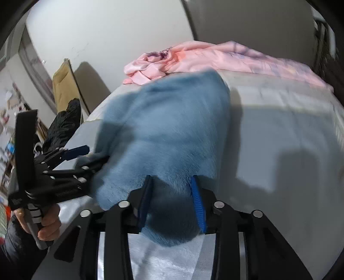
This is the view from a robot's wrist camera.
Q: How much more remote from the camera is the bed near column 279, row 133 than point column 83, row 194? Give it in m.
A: 0.057 meters
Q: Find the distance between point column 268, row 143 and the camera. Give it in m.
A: 0.171 meters
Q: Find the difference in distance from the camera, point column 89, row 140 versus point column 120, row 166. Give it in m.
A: 0.209 meters
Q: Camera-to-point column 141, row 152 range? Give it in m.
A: 0.144 meters
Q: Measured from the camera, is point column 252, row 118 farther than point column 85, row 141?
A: no
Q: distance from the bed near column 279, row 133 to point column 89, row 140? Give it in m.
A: 0.474 meters
